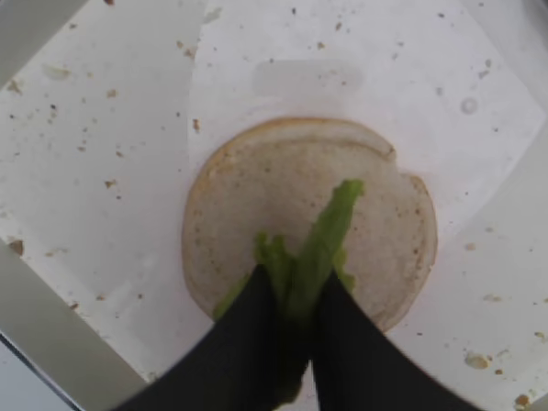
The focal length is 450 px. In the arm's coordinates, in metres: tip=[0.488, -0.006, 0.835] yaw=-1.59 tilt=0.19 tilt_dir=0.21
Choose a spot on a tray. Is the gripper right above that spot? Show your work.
Tray: pixel (82, 136)
Where the gripper would land: (300, 243)
Error right in the image ≈ -0.083 m
Error up in the image ≈ 0.037 m
Image right, in the arm's axes = (cos(yaw), sin(yaw)) = (cos(-1.59), sin(-1.59)) = (-0.019, -1.000)
Image up, in the arm's axes = (-sin(yaw), cos(yaw)) = (1.000, -0.019)
Move = error right × image right + error up × image up = -0.083 × (-0.019, -1.000) + 0.037 × (1.000, -0.019) = (0.039, 0.082) m
Target = tip + move = (0.488, -0.006) + (0.039, 0.082) = (0.527, 0.076) m
Length of the move = √(0.039² + 0.082²) = 0.091 m
Lined up (within 0.02 m)? 0.091 ≥ 0.02, so no
